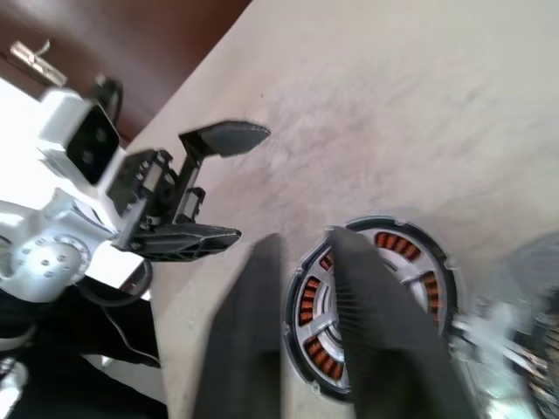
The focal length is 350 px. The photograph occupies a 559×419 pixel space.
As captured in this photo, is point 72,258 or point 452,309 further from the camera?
point 72,258

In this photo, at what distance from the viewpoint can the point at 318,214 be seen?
26.7 cm

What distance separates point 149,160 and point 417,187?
183 millimetres

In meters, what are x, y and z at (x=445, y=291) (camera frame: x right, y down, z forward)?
(0.081, 0.039, 0.164)

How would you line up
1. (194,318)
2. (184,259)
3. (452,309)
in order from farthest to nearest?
1. (194,318)
2. (184,259)
3. (452,309)

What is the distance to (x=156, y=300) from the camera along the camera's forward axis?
369 mm

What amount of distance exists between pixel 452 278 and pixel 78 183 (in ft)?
0.76

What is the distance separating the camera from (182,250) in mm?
215

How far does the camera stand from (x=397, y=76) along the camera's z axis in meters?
0.28

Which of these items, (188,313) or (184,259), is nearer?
(184,259)

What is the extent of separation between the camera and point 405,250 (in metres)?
0.18

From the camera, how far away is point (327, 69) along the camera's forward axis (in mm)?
351

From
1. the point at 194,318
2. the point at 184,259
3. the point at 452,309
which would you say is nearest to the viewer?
the point at 452,309

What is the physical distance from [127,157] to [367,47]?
23.9 centimetres

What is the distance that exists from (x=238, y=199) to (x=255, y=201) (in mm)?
27

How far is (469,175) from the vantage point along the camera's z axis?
199 mm

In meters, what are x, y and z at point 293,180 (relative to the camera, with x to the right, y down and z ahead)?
(0.016, -0.027, 0.308)

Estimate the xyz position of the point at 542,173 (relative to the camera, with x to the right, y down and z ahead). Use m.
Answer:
(0.136, -0.019, 0.173)

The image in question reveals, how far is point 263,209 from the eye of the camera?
0.32 meters

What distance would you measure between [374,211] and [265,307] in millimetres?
181

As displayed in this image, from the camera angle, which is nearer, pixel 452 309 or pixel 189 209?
pixel 452 309

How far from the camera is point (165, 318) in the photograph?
33.9 centimetres

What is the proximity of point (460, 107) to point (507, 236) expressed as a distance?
98 mm
